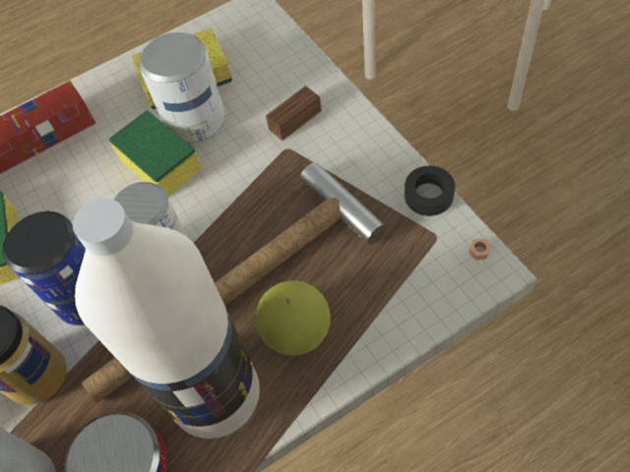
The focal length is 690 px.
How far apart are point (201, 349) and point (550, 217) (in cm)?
125.3

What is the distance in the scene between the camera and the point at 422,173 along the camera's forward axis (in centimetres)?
74.7

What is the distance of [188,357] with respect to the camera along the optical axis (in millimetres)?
482

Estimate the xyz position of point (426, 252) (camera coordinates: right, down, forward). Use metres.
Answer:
(0.116, 0.017, 0.719)

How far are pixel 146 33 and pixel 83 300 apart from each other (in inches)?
67.51

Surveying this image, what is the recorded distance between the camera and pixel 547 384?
1.377m

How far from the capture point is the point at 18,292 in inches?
29.03

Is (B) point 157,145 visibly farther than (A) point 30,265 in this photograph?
Yes

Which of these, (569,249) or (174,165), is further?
(569,249)

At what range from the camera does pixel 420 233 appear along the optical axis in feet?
2.399

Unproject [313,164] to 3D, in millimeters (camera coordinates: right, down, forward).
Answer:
(-2, -78, 758)

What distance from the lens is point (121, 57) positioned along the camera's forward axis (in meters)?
0.907

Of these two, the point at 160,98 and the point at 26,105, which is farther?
the point at 26,105

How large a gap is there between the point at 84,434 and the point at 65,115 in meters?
0.387

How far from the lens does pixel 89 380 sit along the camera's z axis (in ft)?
2.143

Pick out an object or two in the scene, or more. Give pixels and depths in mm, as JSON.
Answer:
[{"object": "sponge", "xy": [156, 152], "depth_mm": 769}, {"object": "can", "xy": [182, 86], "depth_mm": 738}, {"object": "block", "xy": [293, 113], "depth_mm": 797}]

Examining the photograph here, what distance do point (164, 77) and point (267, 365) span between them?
0.319 m

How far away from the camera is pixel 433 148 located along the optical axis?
1700 millimetres
